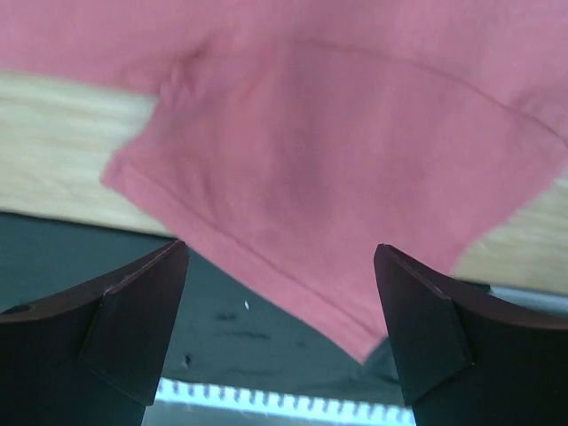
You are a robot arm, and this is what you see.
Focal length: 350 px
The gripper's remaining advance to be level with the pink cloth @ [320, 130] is 0.072 m.
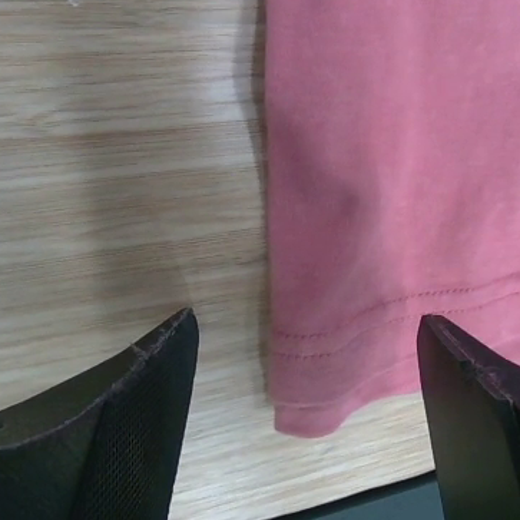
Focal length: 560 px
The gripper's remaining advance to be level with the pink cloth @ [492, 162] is 0.045 m.
